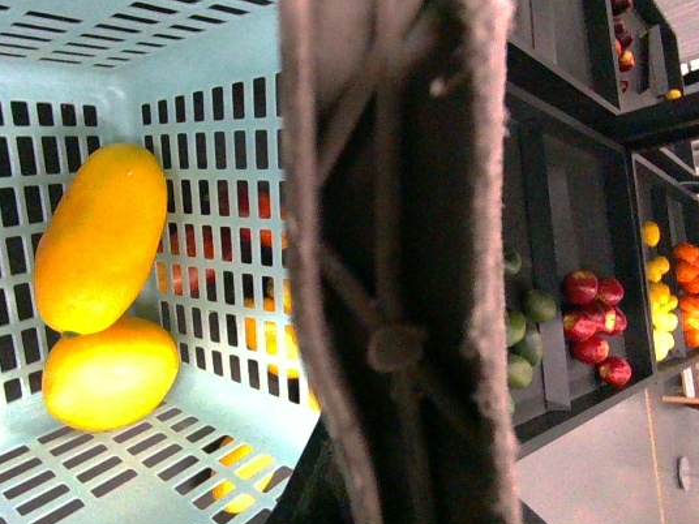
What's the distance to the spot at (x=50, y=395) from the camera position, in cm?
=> Approximately 26.7 cm.
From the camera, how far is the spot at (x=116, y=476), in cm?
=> Approximately 26.1 cm.
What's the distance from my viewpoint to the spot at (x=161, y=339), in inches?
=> Approximately 11.8 in.
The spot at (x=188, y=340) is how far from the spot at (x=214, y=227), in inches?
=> Approximately 3.2 in.
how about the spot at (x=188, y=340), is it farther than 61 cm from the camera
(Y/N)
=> N.
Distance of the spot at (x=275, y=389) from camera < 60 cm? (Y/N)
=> Y.
